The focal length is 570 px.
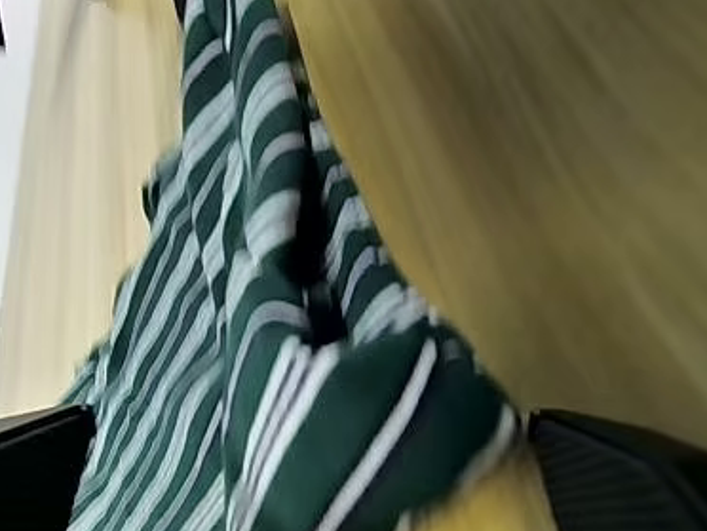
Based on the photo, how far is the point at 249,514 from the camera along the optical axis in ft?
0.396

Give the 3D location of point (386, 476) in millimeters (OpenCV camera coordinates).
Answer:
(7, 40, 105)

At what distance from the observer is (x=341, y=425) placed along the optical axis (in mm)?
107

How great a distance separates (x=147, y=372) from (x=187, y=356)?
4.2 centimetres

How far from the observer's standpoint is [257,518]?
0.389 feet

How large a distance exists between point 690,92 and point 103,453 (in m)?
0.269

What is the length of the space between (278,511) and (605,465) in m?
0.069

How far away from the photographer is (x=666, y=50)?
0.375 feet

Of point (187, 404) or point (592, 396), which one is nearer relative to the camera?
point (592, 396)

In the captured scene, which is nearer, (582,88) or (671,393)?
(671,393)

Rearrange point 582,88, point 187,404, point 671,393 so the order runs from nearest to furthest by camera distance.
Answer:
point 671,393 → point 582,88 → point 187,404

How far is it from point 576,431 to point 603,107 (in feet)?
0.220

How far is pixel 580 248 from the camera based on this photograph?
112mm

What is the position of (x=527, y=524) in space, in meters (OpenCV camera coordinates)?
(0.031, 0.045, 0.099)

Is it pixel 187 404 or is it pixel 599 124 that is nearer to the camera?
pixel 599 124

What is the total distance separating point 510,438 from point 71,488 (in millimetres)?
75

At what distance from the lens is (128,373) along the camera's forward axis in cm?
26.9

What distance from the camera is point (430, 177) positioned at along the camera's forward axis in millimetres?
149

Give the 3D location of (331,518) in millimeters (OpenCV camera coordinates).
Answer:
(-4, 50, 109)

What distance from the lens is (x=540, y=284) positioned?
115 millimetres

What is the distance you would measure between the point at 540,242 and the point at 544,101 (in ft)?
0.104

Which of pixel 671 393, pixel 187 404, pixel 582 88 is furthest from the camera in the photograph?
pixel 187 404

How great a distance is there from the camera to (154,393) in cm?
23.6
